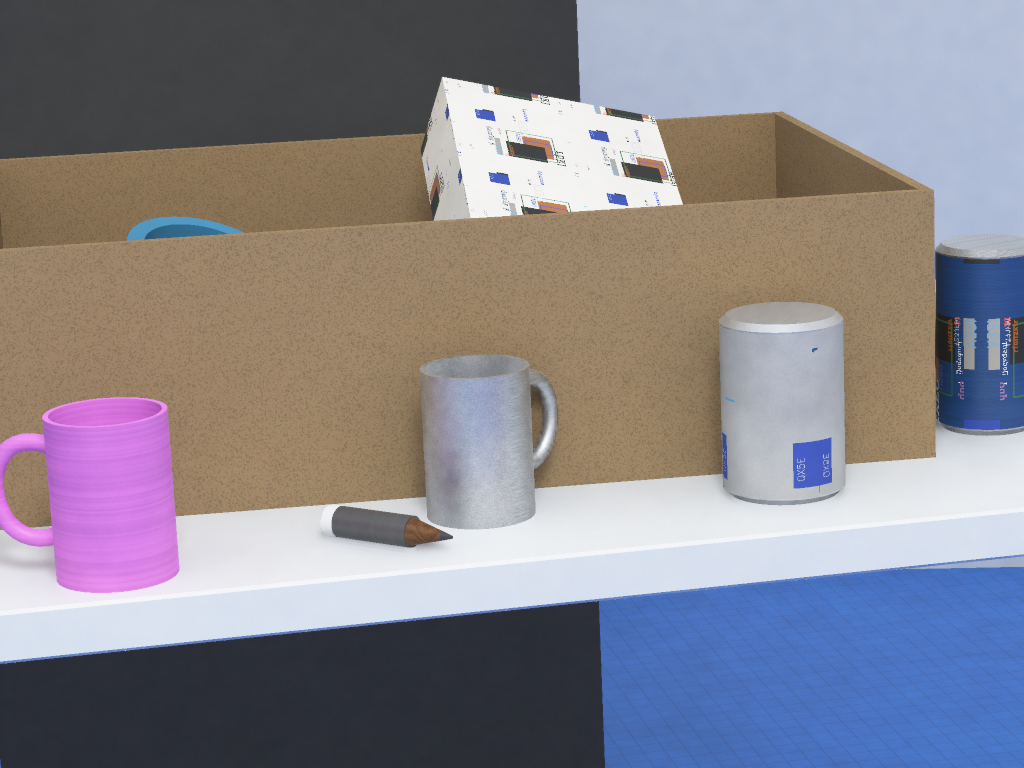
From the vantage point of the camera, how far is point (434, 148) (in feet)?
5.99

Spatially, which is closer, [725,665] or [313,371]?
[313,371]

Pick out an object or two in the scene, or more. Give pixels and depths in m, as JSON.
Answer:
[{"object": "marker", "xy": [378, 526], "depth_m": 1.498}, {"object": "can", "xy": [980, 334], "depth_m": 1.668}]

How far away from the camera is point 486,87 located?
72.51 inches

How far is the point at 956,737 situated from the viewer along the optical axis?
11.463 feet

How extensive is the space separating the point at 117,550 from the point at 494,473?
22.8 cm

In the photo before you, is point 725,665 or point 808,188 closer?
point 808,188

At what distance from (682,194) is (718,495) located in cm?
45.9

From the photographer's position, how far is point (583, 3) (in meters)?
4.05

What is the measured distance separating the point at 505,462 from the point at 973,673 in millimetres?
2337

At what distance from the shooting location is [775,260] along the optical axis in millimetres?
1598

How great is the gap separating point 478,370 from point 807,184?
0.42 meters

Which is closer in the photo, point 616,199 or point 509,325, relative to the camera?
point 509,325

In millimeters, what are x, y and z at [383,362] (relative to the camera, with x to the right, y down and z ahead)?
(-78, -13, 1579)

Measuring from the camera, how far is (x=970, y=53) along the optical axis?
13.203ft

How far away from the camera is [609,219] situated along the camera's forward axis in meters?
1.58

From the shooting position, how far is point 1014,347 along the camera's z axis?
5.481ft

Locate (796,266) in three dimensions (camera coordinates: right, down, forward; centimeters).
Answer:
(17.5, -7.2, 160.1)
